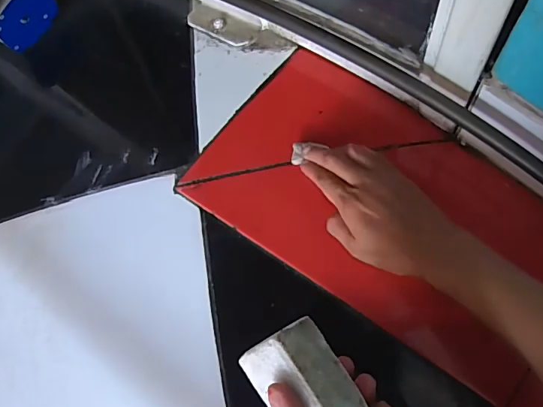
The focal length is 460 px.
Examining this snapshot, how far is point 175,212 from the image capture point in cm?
44.8

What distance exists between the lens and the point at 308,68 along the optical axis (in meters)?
0.491

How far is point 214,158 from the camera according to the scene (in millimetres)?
464

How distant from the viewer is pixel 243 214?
436 millimetres

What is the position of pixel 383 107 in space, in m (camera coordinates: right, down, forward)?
(0.113, -0.102, 0.465)

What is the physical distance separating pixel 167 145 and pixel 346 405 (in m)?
0.660

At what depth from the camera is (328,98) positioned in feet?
1.561

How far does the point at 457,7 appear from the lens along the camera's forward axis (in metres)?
0.304

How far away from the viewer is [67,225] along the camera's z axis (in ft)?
1.507

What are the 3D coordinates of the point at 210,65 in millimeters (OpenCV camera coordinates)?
(-70, -158, 508)

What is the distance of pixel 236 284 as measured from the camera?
1.360 feet

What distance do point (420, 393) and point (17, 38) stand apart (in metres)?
0.647

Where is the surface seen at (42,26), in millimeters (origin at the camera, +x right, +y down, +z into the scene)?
(-321, -263, 564)

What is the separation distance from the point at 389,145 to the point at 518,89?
0.154m

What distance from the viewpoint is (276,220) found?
0.428 m
